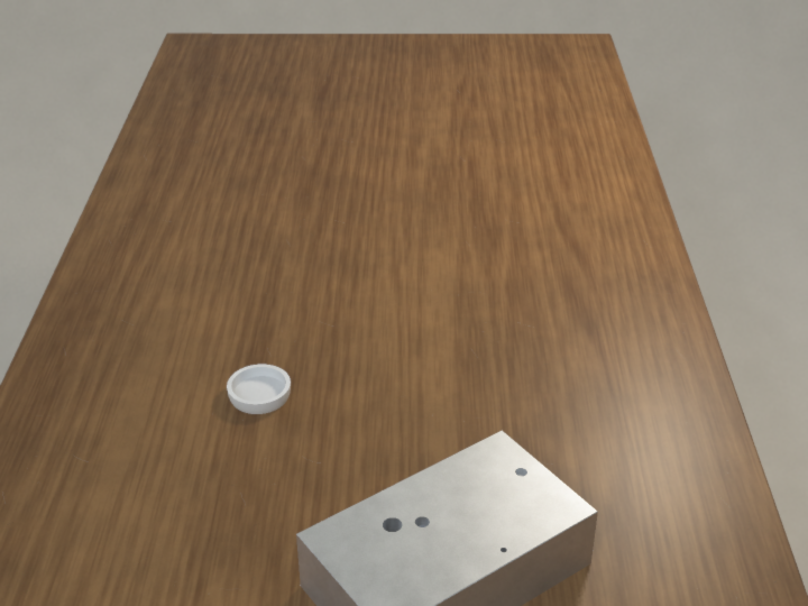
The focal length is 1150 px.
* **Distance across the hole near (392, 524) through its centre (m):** 0.013
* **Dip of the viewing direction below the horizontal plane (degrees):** 35
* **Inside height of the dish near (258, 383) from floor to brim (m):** 0.009
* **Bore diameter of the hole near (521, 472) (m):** 0.009
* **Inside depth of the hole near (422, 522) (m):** 0.008
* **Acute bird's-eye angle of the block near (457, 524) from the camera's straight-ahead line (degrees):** 55
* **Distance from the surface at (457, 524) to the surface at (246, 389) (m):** 0.267
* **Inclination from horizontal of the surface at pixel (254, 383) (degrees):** 1
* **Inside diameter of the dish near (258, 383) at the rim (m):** 0.045
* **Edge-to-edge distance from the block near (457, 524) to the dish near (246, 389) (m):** 0.170
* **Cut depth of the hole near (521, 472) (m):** 0.003
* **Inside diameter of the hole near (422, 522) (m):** 0.010
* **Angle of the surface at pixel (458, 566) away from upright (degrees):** 90
